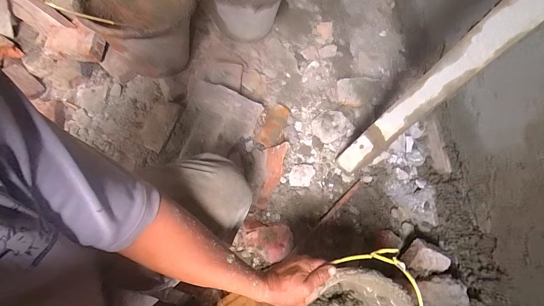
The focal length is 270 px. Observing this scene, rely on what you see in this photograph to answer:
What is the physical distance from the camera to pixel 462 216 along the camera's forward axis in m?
0.672

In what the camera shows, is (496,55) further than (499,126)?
No

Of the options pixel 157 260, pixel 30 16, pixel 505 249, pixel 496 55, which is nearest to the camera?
pixel 157 260

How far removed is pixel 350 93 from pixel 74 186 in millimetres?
700

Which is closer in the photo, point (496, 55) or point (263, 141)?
point (496, 55)

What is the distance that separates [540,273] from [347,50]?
696mm

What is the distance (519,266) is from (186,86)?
898 mm

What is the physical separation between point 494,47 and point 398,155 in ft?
1.471

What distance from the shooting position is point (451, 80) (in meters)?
0.427

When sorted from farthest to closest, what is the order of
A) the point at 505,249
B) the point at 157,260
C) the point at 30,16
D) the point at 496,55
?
the point at 30,16
the point at 505,249
the point at 496,55
the point at 157,260

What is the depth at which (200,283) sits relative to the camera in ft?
1.224

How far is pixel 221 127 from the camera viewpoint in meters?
0.694

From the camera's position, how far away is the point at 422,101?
478mm

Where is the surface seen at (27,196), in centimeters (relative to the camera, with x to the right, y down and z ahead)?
(-19.3, 3.4, 21.1)

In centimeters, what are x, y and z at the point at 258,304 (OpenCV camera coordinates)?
(-3.0, 34.0, 59.9)

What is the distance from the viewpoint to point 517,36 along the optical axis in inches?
13.46

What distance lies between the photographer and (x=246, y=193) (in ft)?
1.543

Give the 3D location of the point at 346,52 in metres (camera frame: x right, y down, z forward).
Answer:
(0.233, -0.311, 0.831)

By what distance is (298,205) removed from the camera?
695 mm

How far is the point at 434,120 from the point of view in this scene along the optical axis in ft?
2.543

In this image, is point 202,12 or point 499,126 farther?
point 202,12

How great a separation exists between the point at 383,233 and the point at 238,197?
427 millimetres

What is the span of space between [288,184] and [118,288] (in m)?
0.445
